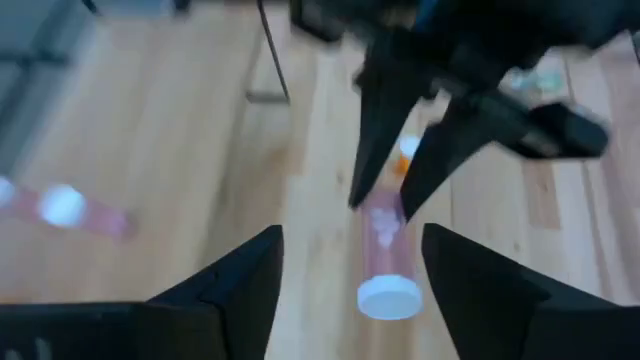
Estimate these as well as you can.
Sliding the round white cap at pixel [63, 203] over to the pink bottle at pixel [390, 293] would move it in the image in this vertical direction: down.
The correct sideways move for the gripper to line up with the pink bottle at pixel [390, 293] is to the right.
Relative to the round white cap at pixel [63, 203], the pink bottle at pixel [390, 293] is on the right in the image.
